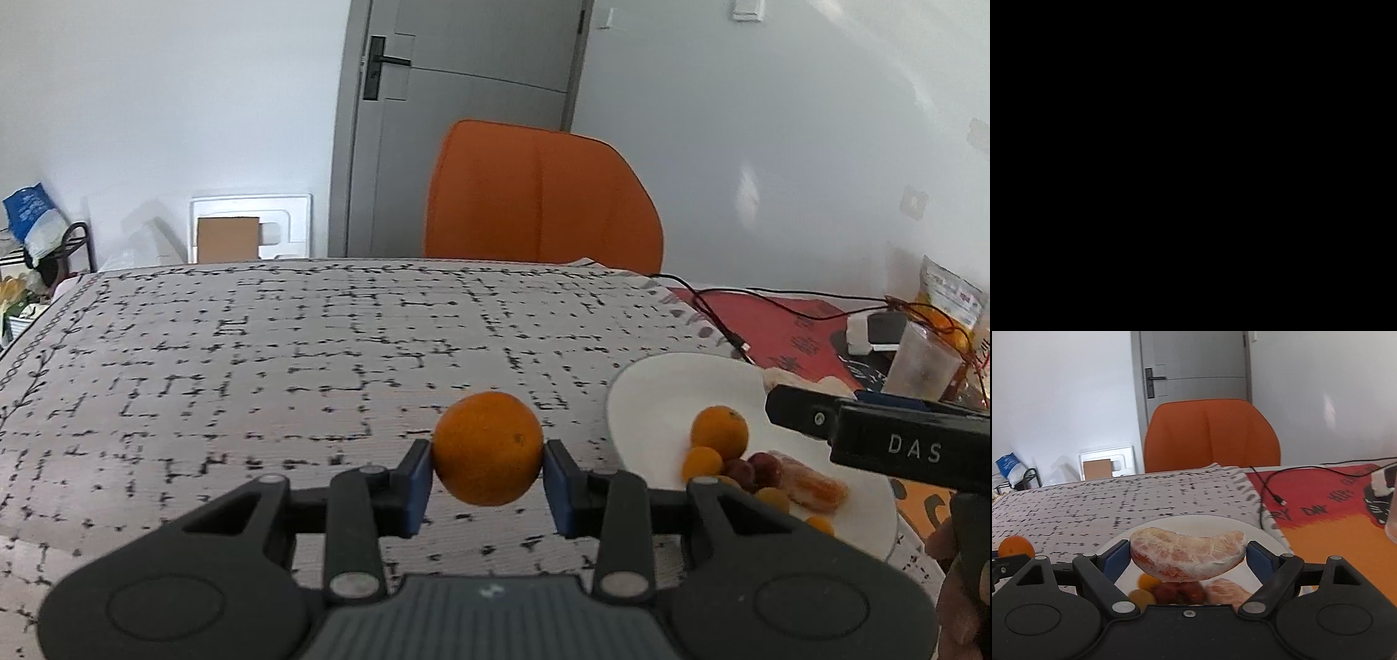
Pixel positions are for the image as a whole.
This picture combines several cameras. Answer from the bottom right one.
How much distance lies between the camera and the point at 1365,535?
0.260m

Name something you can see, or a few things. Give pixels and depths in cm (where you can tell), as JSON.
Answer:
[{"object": "large peeled pomelo segment", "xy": [1188, 554], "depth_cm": 11.9}, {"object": "plate", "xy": [1198, 524], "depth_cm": 26.1}, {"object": "black cable", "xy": [1277, 498]}]

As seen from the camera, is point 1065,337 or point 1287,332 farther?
point 1065,337

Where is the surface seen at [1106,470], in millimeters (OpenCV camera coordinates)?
(-682, -192, 1635)

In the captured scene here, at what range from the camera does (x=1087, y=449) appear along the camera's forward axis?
1.602m

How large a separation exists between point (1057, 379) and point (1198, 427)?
1.404 metres

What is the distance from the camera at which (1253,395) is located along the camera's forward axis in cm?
153.6

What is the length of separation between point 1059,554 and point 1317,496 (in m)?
0.448

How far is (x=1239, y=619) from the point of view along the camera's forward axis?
5.3 cm

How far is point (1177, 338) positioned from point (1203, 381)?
0.390 meters

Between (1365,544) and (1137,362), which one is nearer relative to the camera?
(1365,544)

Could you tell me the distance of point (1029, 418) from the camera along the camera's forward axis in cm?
140.9

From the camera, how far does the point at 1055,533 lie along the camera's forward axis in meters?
0.301

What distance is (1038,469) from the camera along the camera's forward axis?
5.269 feet

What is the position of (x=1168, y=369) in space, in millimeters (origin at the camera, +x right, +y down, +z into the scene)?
(-187, -914, 1421)

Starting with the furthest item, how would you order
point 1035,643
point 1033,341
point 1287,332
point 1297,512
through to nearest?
point 1033,341 → point 1287,332 → point 1297,512 → point 1035,643

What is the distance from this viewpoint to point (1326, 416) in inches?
30.23

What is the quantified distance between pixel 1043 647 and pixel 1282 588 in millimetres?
72
